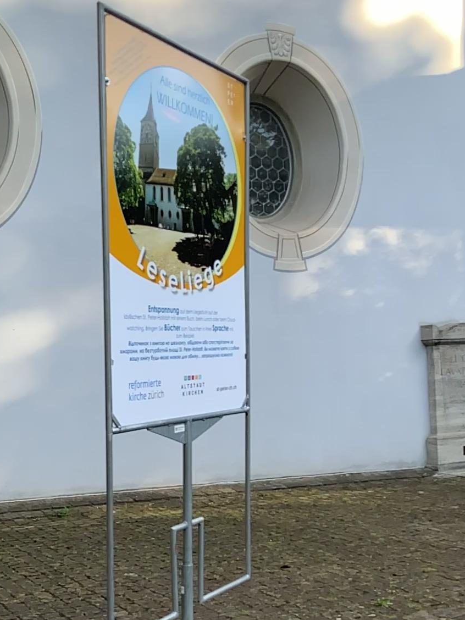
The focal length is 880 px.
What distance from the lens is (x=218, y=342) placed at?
11.0 ft

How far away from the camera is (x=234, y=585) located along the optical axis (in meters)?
4.37

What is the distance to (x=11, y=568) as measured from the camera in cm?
487

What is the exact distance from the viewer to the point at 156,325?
9.83 feet

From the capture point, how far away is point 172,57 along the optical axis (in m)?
3.00

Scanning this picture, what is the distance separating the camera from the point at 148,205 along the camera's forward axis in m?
2.99

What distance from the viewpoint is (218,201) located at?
3.35m

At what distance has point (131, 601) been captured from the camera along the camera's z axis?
437 cm

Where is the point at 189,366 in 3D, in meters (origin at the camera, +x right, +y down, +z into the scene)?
(-0.16, 0.21, 3.17)

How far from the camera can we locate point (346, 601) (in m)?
4.13
